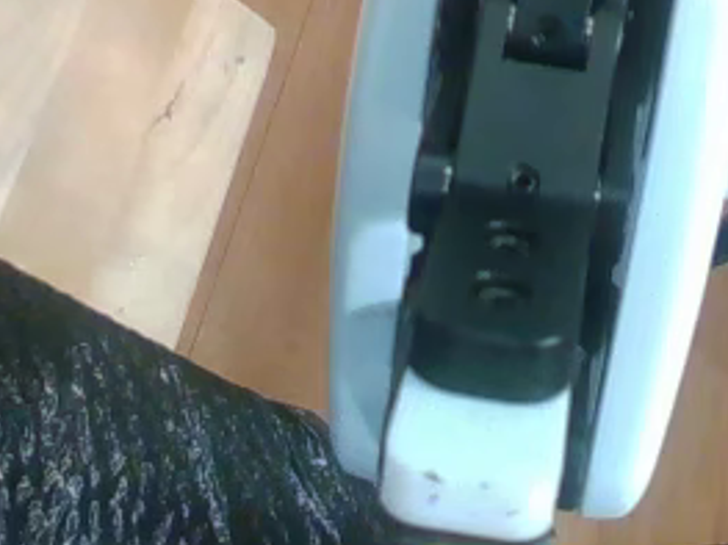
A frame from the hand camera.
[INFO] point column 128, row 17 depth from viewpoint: 69.1 cm
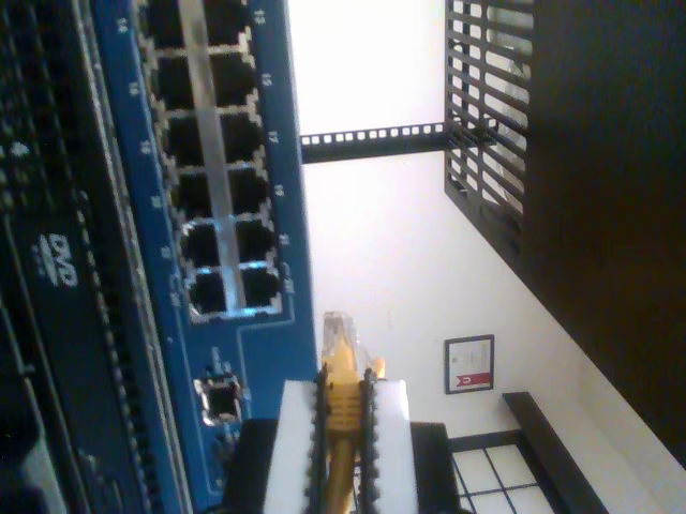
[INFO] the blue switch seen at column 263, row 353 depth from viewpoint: 18.5 cm
